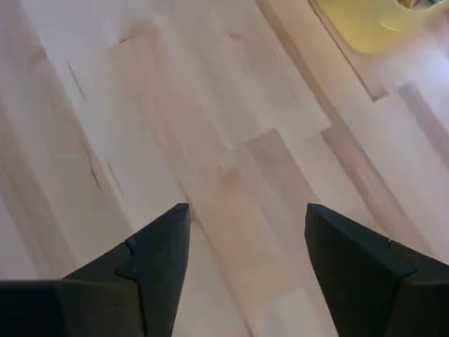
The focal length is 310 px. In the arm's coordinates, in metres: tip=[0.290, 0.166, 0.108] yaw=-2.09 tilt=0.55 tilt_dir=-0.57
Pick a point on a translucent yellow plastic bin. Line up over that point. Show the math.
Translucent yellow plastic bin: at (372, 22)
Where the gripper would land: (234, 224)
Gap right in the image ≈ 0.125 m
Gap up in the image ≈ 0.178 m
Image right, in the arm's axes = (cos(yaw), sin(yaw)) = (cos(-2.09), sin(-2.09)) = (-0.496, -0.868)
Image up, in the arm's axes = (-sin(yaw), cos(yaw)) = (0.868, -0.496)
Move = gap right · image right + gap up · image up = 0.125 · (-0.496, -0.868) + 0.178 · (0.868, -0.496) = (0.093, -0.197) m
Target = tip + move = (0.290, 0.166) + (0.093, -0.197) = (0.383, -0.031) m
Length of the move = √(0.093² + (-0.197)²) = 0.218 m
Lined up to begin with (within 0.02 m)? 0.218 ≥ 0.02, so no
